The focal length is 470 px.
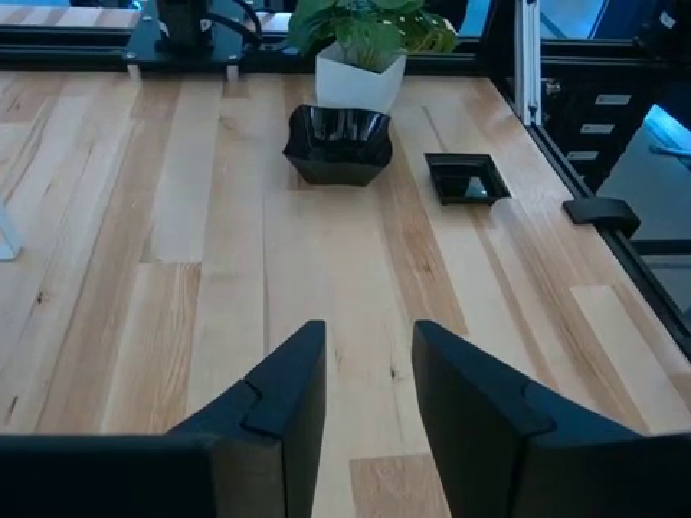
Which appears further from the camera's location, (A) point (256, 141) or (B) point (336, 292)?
(A) point (256, 141)

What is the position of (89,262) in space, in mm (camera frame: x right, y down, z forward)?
(-180, 3, 321)

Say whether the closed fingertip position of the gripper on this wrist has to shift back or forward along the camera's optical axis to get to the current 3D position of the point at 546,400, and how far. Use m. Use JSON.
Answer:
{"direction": "back", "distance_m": 0.042}

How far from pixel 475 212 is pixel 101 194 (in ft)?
1.013

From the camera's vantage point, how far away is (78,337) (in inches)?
11.00

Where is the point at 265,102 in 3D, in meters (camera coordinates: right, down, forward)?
(-0.085, -0.166, 0.493)

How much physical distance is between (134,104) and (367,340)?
13.98 inches

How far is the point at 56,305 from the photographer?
29.4 cm

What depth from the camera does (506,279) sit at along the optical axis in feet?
1.136

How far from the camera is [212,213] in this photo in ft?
1.205

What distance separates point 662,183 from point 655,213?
0.249 meters

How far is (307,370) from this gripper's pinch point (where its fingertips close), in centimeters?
3.4

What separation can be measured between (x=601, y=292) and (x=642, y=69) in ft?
1.335

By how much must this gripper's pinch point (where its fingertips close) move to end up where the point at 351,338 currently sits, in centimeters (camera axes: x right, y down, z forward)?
(-0.3, 3.1, 18.9)

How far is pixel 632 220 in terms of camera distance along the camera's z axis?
40.0cm

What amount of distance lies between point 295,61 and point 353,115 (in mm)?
154

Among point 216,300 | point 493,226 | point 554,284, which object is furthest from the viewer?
point 493,226

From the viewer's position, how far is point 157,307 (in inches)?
11.85

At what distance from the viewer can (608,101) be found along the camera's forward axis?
0.618 metres

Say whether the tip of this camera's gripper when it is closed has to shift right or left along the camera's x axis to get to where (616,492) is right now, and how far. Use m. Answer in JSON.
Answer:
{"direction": "right", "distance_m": 0.019}

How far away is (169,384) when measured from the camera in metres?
0.264

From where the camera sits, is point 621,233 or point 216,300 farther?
point 621,233

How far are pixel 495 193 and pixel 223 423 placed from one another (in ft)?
1.230

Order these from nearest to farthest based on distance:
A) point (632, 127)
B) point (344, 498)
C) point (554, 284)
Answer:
1. point (344, 498)
2. point (554, 284)
3. point (632, 127)

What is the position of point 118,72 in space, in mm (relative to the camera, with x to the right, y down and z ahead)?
(-255, -210, 514)

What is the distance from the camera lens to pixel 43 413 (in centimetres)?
24.5

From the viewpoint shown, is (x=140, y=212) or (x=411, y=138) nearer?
(x=140, y=212)
